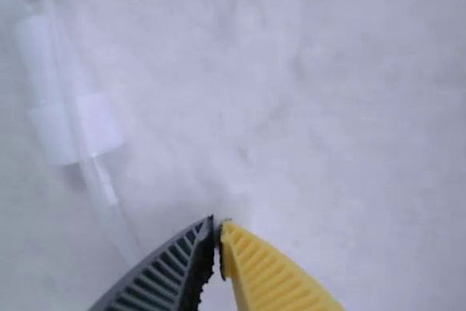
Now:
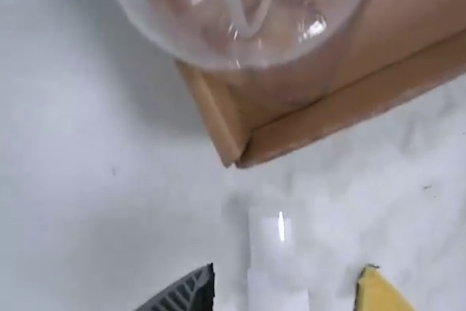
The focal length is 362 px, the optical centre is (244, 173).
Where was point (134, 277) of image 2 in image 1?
out of view
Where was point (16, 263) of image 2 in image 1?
out of view
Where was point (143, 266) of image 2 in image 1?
out of view
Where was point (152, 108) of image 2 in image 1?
out of view
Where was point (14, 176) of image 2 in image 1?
out of view
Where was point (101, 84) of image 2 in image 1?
out of view
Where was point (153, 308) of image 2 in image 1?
on the gripper
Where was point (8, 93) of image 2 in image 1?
out of view
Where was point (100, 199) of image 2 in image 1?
out of view
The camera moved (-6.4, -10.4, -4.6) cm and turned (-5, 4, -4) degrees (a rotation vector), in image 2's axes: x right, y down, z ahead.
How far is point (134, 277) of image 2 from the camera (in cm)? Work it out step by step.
Match in image 1: out of view, so can't triangulate
Depth ≈ 15.3 cm
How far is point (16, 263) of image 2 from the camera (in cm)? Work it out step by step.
Match in image 1: out of view, so can't triangulate
Depth ≈ 15.1 cm
